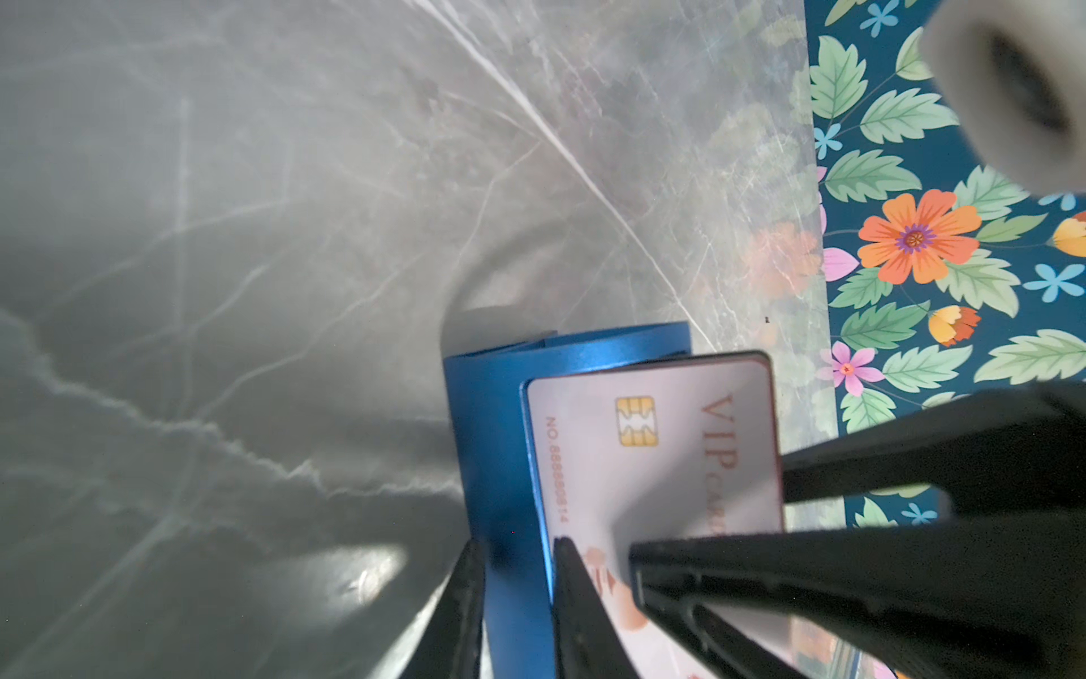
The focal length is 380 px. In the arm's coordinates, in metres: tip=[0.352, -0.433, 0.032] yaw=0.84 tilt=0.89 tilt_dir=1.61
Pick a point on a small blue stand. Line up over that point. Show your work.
Small blue stand: at (500, 447)
Where the gripper would land: (519, 561)
Gap right in the picture ≈ -0.008 m
Gap up in the picture ≈ 0.027 m
Picture right, in the arm's axes = (cos(yaw), sin(yaw)) = (cos(0.84), sin(0.84)) = (0.667, 0.745)
Picture up, in the arm's axes = (-sin(yaw), cos(yaw)) = (-0.745, 0.667)
Move = gap right × picture right + gap up × picture up = -0.008 × (0.667, 0.745) + 0.027 × (-0.745, 0.667) = (-0.025, 0.012) m
Goal = tip + move = (0.352, -0.433) + (-0.025, 0.012) = (0.327, -0.421) m
Length of the move = √((-0.025)² + 0.012²) = 0.028 m
Lined up already (within 0.02 m)? 0.028 ≥ 0.02, so no
